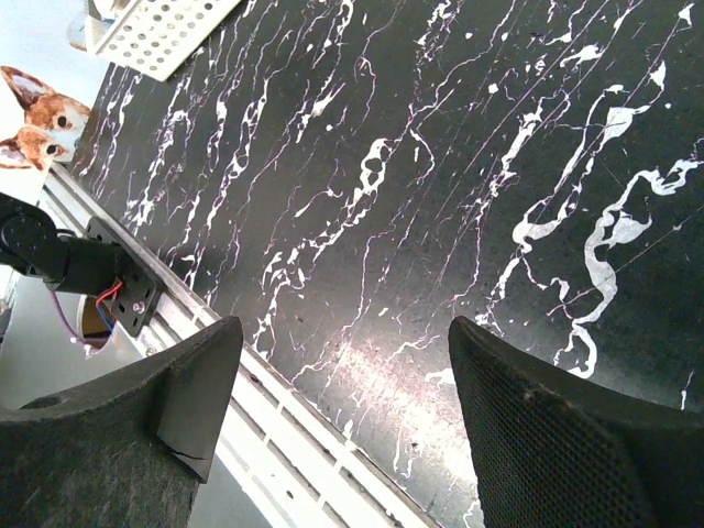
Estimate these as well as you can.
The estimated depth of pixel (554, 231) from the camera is 24.7 centimetres.
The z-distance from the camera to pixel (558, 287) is 24.1 centimetres.
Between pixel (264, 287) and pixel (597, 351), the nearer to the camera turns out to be pixel (597, 351).
